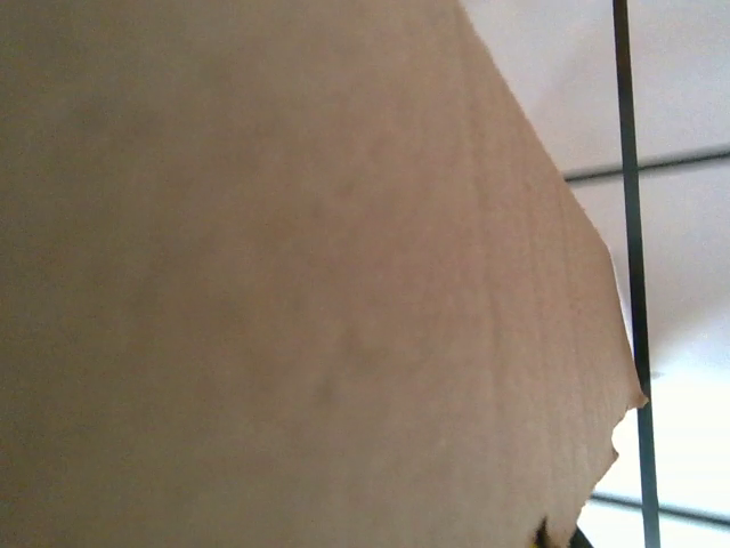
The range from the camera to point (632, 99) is 138 mm.
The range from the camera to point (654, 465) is 129 mm.
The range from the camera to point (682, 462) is 126 mm.
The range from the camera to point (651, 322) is 132 mm.
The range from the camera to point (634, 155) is 137 mm.
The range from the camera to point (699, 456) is 124 mm.
